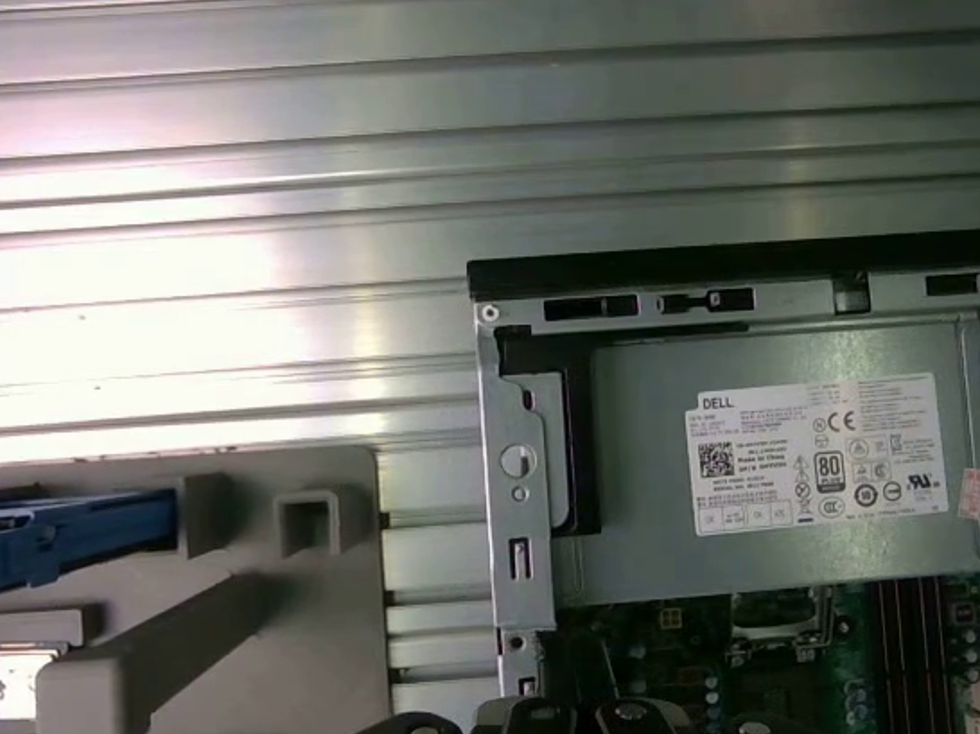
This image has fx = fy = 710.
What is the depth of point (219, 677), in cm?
35.5
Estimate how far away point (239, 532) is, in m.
0.36
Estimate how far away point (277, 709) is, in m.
0.35
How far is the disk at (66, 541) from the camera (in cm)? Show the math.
Physical size: about 2.6 cm
Edge pixels: (60, 498), (70, 571)
Apparent size = sqrt((70 - 60)^2 + (571 - 498)^2) = 74 px
Depth = focal length * physical size / apparent size = 710 * 2.6 / 74 = 24.9 cm
